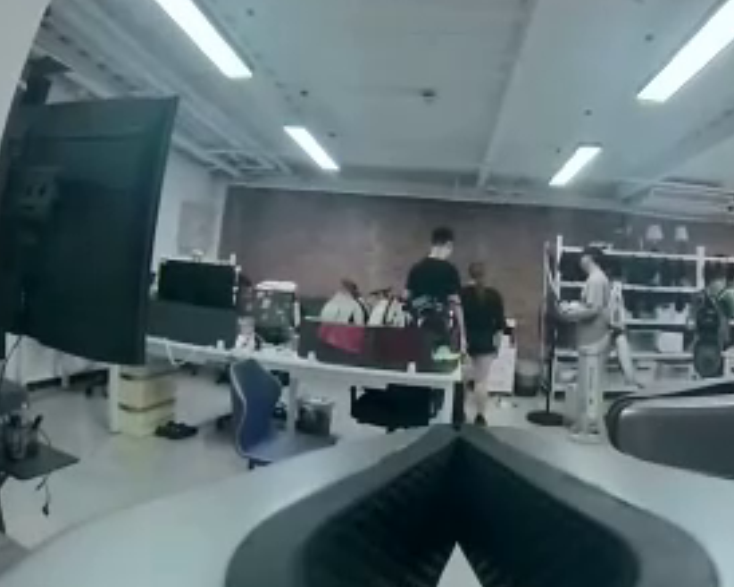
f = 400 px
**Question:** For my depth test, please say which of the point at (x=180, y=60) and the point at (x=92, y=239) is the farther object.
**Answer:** point at (x=180, y=60)

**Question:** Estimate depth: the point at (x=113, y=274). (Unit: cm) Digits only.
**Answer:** 102

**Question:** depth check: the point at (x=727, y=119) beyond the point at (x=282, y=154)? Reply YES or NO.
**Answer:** NO

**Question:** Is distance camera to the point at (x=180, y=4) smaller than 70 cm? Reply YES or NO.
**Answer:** NO

